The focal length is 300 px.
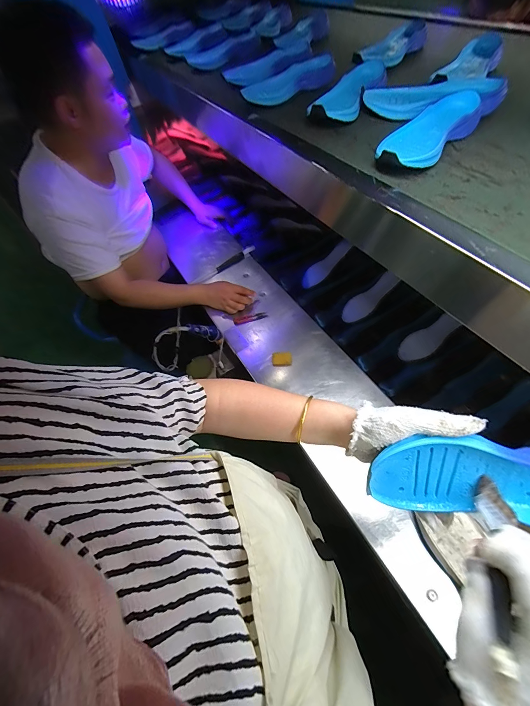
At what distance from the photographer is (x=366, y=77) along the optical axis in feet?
2.063

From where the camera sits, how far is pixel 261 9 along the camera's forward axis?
1.193 m

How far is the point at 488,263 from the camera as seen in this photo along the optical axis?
0.345m

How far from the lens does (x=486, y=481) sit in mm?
303

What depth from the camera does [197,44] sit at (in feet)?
3.426

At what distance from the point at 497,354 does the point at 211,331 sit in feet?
2.481

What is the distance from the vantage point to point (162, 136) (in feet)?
5.340

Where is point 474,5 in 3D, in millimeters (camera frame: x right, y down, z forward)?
(743, -1232, 1057)

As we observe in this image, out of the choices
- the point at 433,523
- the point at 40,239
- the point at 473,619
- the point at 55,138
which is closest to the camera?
the point at 473,619

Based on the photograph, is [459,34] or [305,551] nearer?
[305,551]

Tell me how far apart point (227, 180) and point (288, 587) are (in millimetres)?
1431

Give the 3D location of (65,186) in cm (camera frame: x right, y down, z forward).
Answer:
(-50.7, -42.4, 75.8)

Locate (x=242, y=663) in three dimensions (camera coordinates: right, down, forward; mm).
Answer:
(-13, 180, 173)

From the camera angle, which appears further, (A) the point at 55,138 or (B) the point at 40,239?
(B) the point at 40,239

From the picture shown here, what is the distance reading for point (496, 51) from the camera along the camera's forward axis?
63.9cm

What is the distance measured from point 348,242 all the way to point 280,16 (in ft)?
2.930

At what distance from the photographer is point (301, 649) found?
21.9 cm

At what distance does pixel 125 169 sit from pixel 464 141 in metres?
0.863

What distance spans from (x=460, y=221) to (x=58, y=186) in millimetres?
892

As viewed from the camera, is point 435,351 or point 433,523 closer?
point 433,523

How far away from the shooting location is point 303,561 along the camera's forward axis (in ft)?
0.895

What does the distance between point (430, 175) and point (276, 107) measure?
0.451 metres

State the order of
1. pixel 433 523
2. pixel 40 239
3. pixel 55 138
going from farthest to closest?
pixel 40 239, pixel 55 138, pixel 433 523
